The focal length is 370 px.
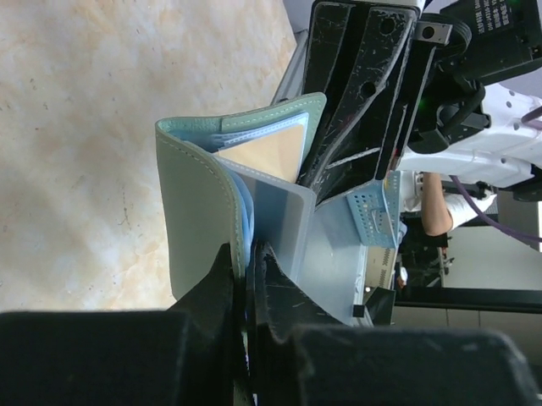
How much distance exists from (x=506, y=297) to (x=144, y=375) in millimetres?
4664

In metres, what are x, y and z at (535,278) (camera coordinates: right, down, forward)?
(3.006, 0.864, 4.321)

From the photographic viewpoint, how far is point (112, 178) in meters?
0.252

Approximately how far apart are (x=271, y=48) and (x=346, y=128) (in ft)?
1.252

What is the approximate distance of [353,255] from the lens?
0.867 metres

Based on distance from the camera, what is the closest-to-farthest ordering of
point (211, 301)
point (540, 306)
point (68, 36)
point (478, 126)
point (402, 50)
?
point (211, 301) → point (402, 50) → point (68, 36) → point (478, 126) → point (540, 306)

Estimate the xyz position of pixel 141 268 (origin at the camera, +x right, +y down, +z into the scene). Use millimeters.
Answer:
(-99, 50, 273)

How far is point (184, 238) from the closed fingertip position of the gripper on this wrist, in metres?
0.029

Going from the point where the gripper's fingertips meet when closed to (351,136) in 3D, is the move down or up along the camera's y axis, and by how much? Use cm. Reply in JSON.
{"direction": "up", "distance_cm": 6.0}

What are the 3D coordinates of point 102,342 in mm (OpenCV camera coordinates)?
(-15, 13, 32)

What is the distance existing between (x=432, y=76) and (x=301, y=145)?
183 mm

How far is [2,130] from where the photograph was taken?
187 mm

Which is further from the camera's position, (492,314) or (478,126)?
(492,314)

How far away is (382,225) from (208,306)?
0.813 m

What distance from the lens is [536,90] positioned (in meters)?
0.689

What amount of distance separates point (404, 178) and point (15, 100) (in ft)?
4.624

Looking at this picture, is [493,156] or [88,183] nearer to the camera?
[88,183]

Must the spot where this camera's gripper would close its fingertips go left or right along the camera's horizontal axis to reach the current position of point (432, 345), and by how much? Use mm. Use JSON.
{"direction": "right", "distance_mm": 24}

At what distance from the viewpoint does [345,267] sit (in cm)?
78.5

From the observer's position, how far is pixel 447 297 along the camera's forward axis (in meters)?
4.038

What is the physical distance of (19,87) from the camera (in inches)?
7.73

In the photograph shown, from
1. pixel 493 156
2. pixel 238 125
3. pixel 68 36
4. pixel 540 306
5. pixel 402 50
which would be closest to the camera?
pixel 238 125

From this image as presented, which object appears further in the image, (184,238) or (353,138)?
(353,138)

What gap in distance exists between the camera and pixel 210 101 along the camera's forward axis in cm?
37.5

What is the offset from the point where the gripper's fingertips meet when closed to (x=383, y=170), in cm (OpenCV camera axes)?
(8.1, -4.0, 9.2)

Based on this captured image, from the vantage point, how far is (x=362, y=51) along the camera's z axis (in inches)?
7.86

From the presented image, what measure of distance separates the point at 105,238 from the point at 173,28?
20.2 cm
